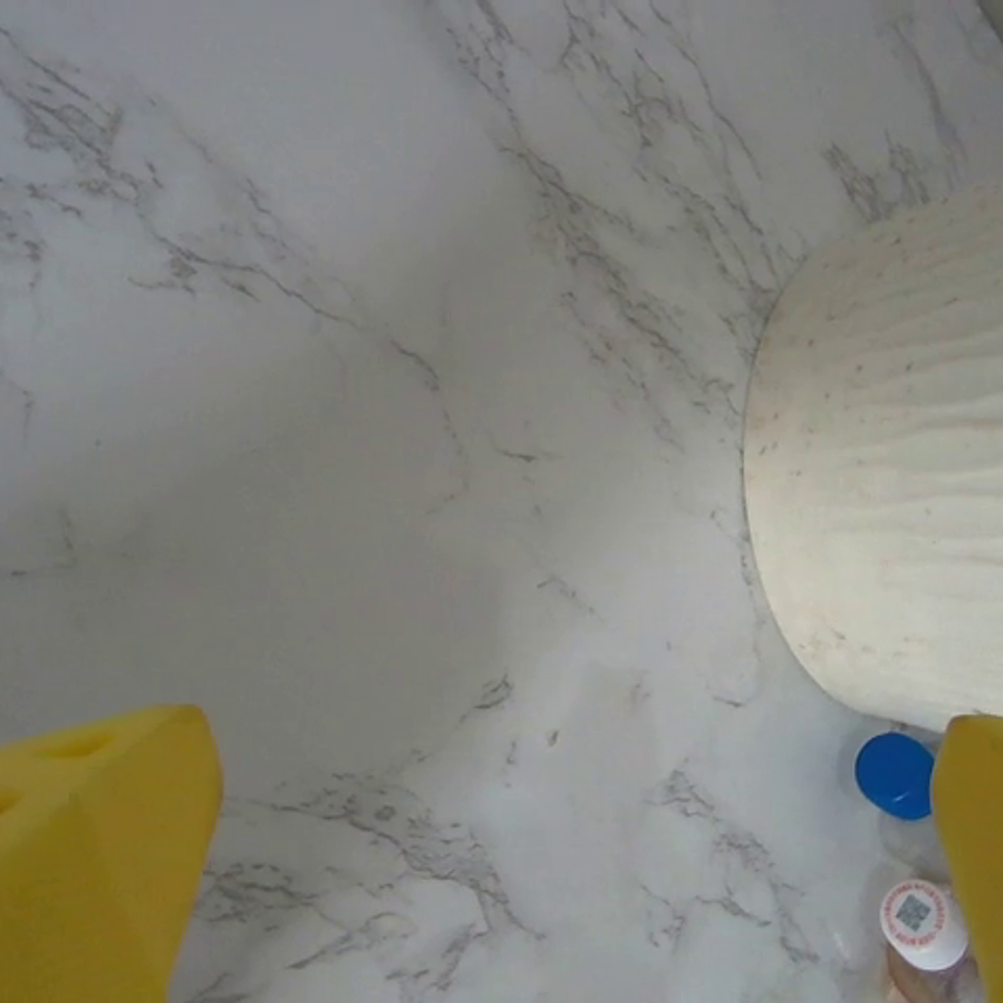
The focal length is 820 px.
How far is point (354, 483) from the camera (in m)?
0.215
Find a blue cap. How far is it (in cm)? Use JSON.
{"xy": [893, 767], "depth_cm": 32.1}
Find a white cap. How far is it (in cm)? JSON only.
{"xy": [920, 918], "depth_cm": 31.5}
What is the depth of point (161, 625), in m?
0.186
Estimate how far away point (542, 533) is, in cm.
25.3
